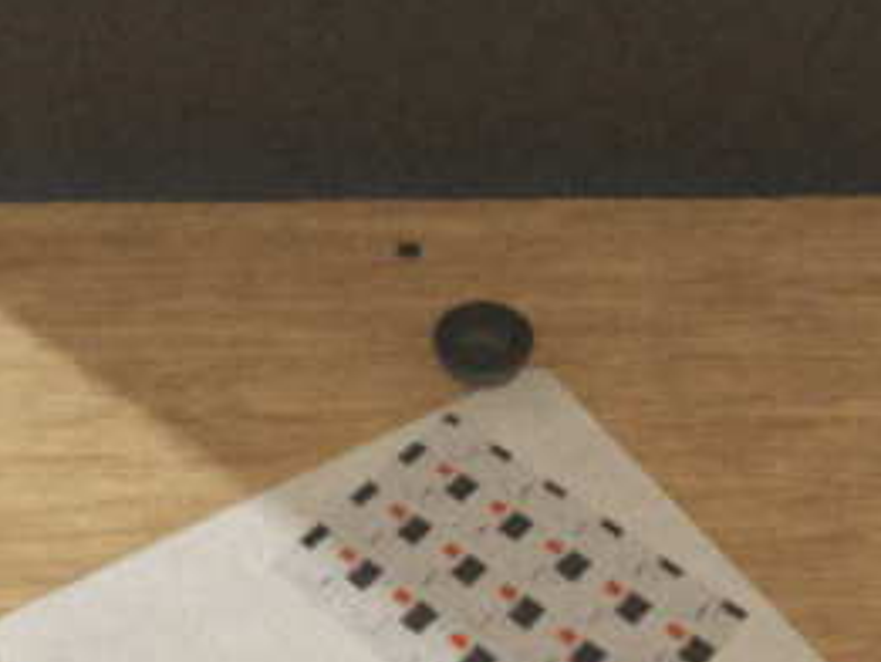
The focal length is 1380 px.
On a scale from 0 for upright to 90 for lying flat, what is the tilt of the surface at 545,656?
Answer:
90°
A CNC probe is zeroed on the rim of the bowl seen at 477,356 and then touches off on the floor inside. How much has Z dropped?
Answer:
3.6 centimetres
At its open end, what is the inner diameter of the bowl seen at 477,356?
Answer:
8.3 centimetres
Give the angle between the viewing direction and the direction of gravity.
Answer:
45°
